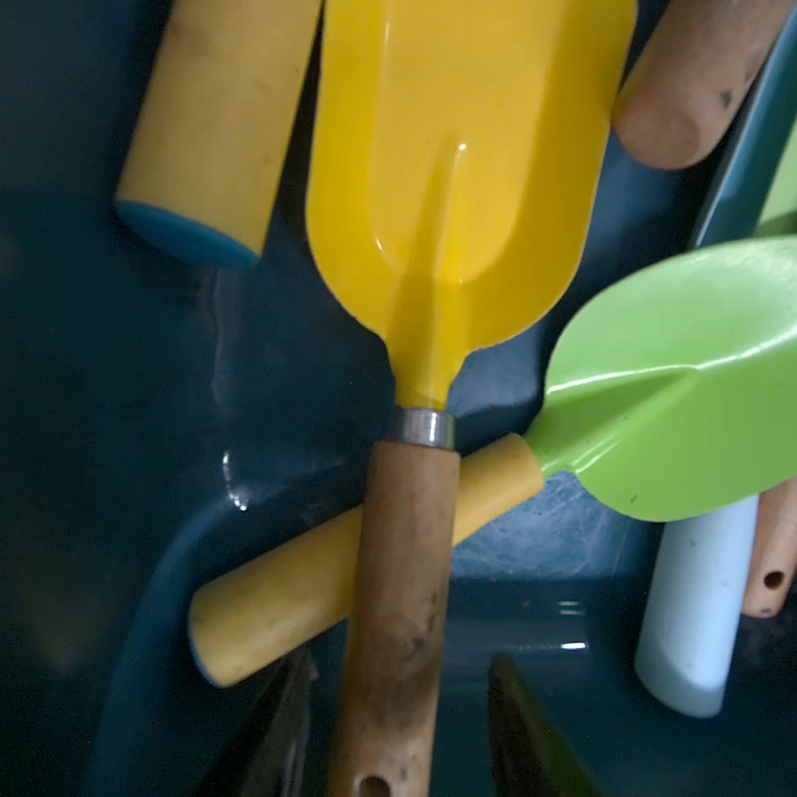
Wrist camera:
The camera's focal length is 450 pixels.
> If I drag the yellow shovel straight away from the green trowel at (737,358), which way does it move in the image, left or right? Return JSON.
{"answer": "left"}
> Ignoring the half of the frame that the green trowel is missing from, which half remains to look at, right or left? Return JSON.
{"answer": "right"}
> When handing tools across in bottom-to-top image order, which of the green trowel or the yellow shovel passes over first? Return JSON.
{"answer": "the green trowel"}
